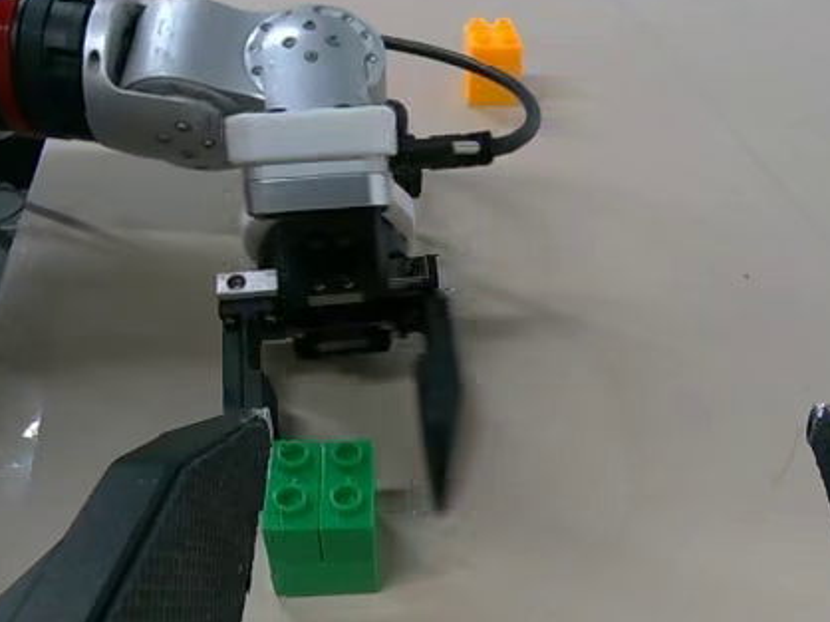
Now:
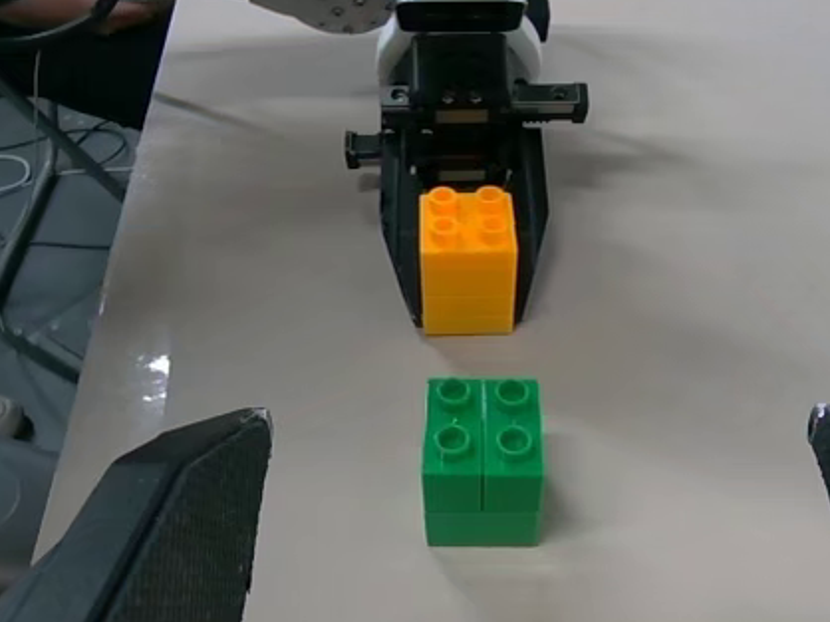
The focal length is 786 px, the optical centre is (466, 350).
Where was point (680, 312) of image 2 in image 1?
[520, 374]
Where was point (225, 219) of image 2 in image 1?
[100, 290]
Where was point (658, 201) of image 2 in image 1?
[508, 272]
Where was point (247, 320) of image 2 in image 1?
[115, 388]
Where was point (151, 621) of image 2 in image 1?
on the gripper
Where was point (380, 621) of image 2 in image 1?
out of view
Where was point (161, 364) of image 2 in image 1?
[29, 431]
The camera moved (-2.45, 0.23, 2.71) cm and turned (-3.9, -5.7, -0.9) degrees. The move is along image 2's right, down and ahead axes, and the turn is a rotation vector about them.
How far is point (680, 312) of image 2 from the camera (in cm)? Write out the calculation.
Same point in image 1: (520, 374)
Lens distortion: small
Corrected for the turn = (520, 374) rotated by (3.9, 5.7, 0.9) degrees = (599, 322)
Parallax in x = 599 − 680 = -81 px
Pixels from centre = 599 − 466 = 133 px
Depth = (focal length × move right − pixels from centre × move ahead) ÷ parallax = (786 × (-2.45) − 133 × 2.71) ÷ (-81) = (-1925.7 − 360.43) ÷ (-81) = -2286.13 ÷ (-81) = 28.2 cm
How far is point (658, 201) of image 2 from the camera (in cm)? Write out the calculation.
Same point in image 1: (508, 272)
Lens distortion: small
Corrected for the turn = (508, 272) rotated by (3.9, 5.7, 0.9) degrees = (590, 218)
Parallax in x = 590 − 658 = -68 px
Pixels from centre = 590 − 466 = 124 px
Depth = (focal length × move right − pixels from centre × move ahead) ÷ parallax = (786 × (-2.45) − 124 × 2.71) ÷ (-68) = (-1925.7 − 336.04) ÷ (-68) = -2261.74 ÷ (-68) = 33.3 cm
